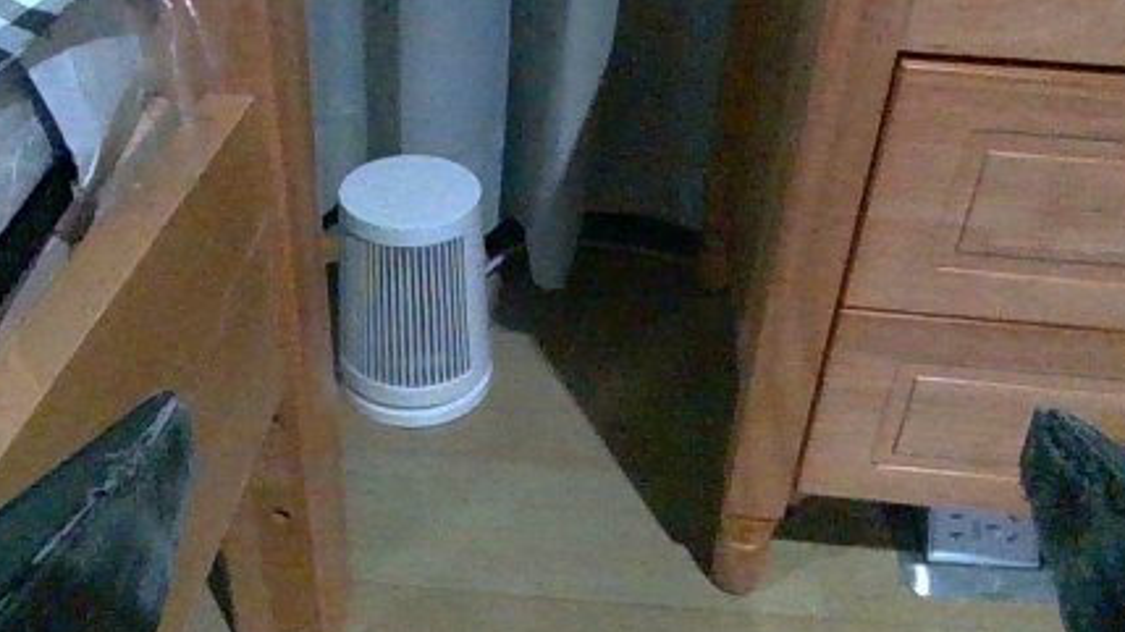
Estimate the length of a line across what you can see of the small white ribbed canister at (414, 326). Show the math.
Real size ≈ 22.2 cm
Endpoints: (414, 156), (414, 426)
Size in pixels = 426 − 156 = 270 px
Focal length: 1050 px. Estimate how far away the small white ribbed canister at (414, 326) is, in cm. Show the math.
Depth = focal length × real size / size in pixels = 1050 × 22.2 / 270 = 86.3 cm
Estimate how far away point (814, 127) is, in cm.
50.5
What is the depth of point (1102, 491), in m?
0.09
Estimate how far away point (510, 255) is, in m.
1.03
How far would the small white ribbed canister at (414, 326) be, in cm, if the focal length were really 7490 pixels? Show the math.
Depth = focal length × real size / size in pixels = 7490 × 22.2 / 270 = 615.8 cm
